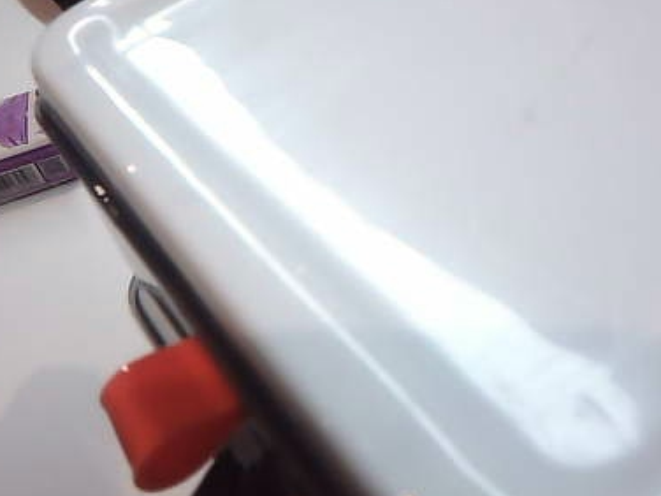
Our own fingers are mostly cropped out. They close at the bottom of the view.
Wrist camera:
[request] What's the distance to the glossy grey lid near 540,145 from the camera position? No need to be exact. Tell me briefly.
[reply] Roughly 93 mm.
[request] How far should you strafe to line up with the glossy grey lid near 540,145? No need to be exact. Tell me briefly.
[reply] Maybe 34 mm to the right.
